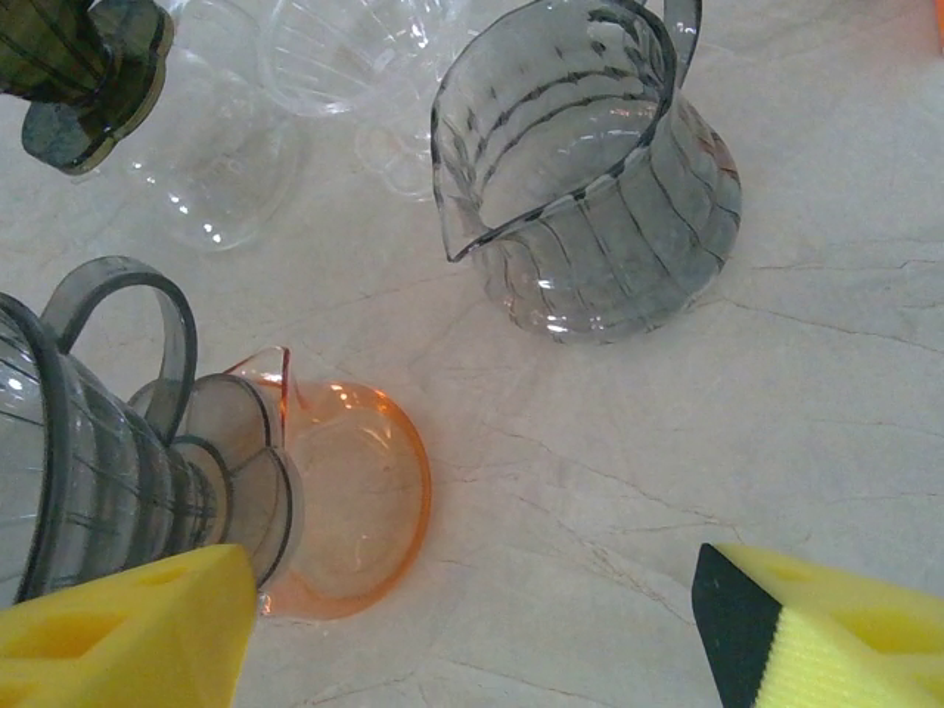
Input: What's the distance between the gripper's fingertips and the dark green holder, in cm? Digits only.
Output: 28.4
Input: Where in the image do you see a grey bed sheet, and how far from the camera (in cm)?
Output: not in the image
